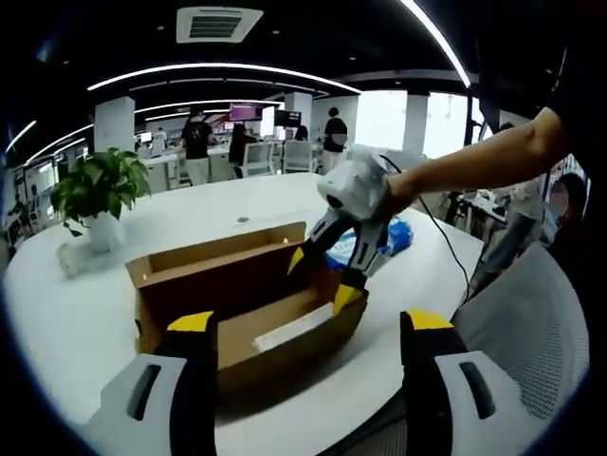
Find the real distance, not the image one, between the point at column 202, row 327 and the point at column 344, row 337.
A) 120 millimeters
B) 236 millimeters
B
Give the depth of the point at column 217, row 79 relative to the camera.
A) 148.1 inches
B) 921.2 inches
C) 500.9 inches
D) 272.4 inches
A
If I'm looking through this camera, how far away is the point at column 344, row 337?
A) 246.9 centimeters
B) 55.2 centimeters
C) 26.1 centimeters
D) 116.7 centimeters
C
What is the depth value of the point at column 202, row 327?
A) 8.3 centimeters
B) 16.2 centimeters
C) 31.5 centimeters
A
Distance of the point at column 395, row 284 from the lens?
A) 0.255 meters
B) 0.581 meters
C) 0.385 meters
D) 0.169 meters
C
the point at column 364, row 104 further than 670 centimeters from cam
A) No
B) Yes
A
